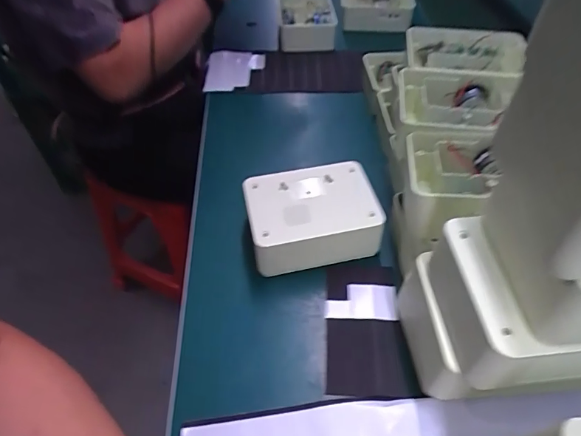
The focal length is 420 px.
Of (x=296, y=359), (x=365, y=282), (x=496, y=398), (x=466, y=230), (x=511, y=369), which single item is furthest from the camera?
(x=365, y=282)

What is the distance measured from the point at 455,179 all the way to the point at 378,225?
94 millimetres

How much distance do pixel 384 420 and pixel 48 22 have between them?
608 mm

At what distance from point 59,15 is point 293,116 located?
1.142 ft

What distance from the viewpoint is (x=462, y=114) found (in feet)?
1.399

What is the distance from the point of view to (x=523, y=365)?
0.235m

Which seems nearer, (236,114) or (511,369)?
(511,369)

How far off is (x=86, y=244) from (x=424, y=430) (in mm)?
1399

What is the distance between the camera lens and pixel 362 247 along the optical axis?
45.8cm

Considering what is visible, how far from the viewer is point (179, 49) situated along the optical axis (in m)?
0.863

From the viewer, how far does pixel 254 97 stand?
674mm

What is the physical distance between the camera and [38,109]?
3.917ft

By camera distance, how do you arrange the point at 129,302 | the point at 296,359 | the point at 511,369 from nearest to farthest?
1. the point at 511,369
2. the point at 296,359
3. the point at 129,302

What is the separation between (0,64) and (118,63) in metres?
0.782

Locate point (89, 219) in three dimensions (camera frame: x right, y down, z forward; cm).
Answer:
(-67.6, 0.6, 144.5)

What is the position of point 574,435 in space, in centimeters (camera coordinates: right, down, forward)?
(13.8, 10.5, 19.6)

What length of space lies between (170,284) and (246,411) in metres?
0.812

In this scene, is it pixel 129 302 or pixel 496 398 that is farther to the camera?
pixel 129 302

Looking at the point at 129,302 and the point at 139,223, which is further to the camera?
the point at 129,302

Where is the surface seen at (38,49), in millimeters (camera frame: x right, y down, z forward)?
(-337, -226, 576)

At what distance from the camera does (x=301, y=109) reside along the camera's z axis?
677 millimetres

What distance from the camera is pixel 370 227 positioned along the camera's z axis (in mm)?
434

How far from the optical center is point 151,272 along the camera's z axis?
45.03 inches
